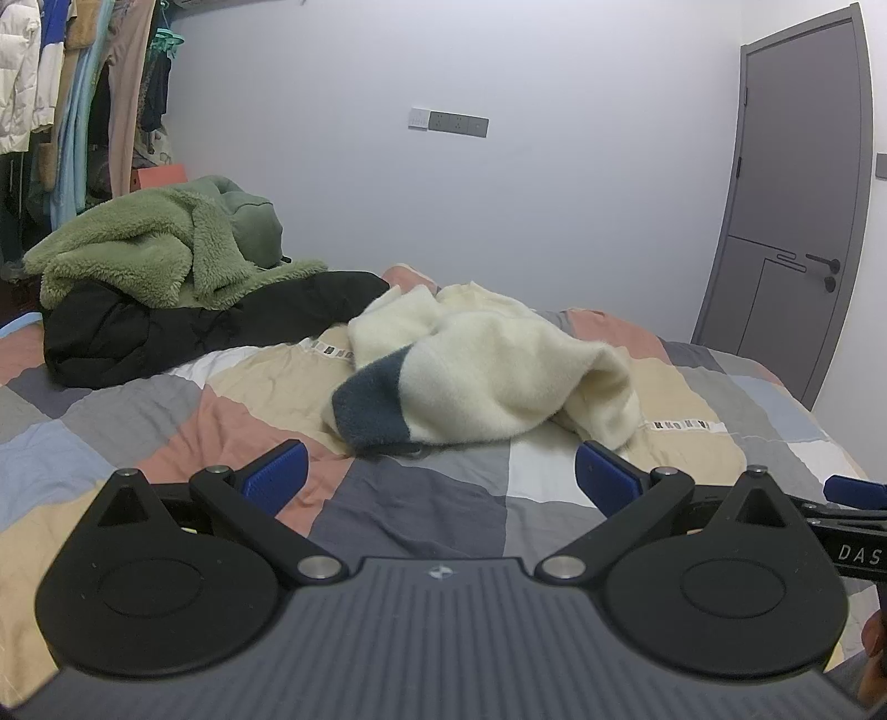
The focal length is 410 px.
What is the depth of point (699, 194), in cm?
162.1
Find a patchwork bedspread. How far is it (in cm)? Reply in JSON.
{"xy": [167, 399], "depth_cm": 43.3}
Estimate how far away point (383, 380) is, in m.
0.420
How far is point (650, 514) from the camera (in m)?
0.074
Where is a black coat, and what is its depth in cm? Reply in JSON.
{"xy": [194, 326], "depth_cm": 53.7}
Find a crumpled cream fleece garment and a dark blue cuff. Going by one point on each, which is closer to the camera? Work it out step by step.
Crumpled cream fleece garment: at (499, 365), depth ≈ 46.3 cm
Dark blue cuff: at (372, 410), depth ≈ 41.6 cm
Depths: 41.6 < 46.3
Closer to the camera: dark blue cuff
